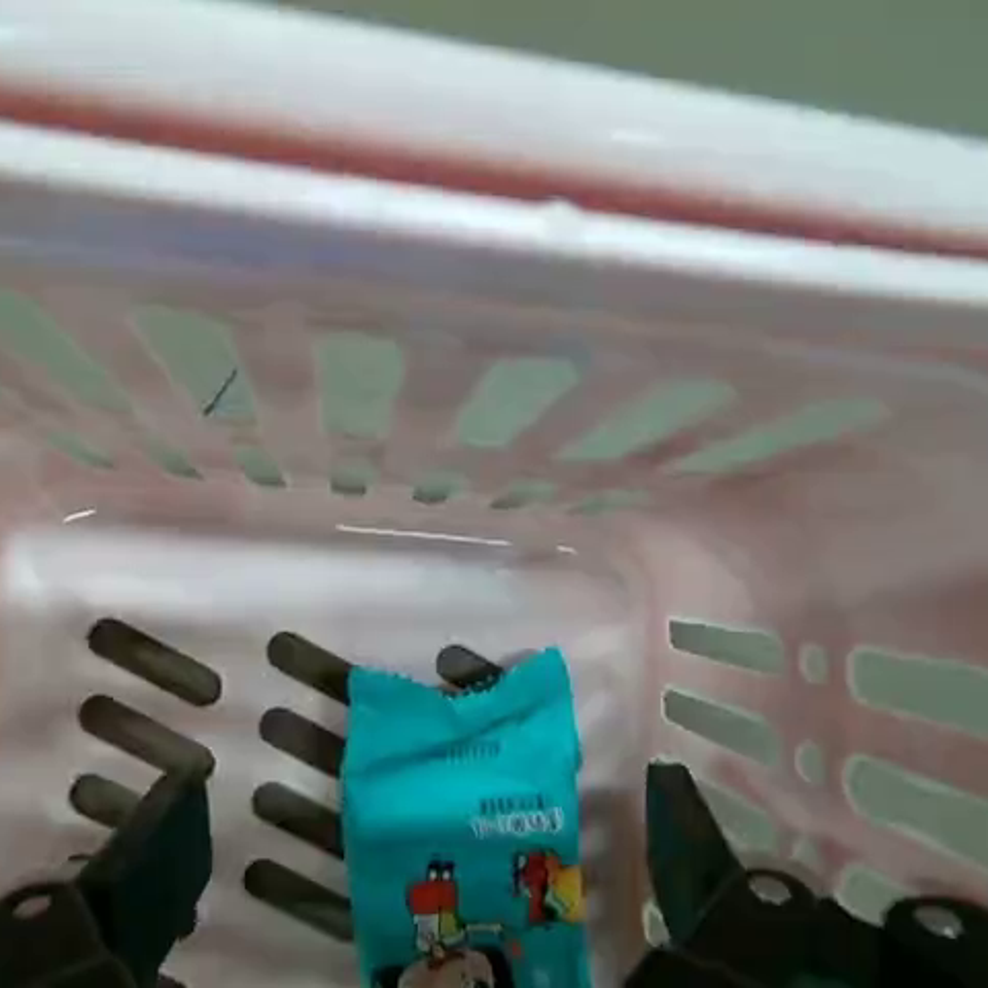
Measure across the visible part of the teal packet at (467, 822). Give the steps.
Physical size: about 5.0 cm
Edges: (342, 829), (579, 816)
Size in pixels = sqrt((579 - 342)^2 + (829 - 816)^2) = 237 px
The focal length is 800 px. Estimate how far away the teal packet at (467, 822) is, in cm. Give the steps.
Depth = focal length * physical size / size in pixels = 800 * 5.0 / 237 = 16.9 cm
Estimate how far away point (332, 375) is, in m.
0.087
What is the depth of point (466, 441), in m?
0.120
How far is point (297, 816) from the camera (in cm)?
19.2
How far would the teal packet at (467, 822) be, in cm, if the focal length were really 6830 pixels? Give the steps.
Depth = focal length * physical size / size in pixels = 6830 * 5.0 / 237 = 144.1 cm
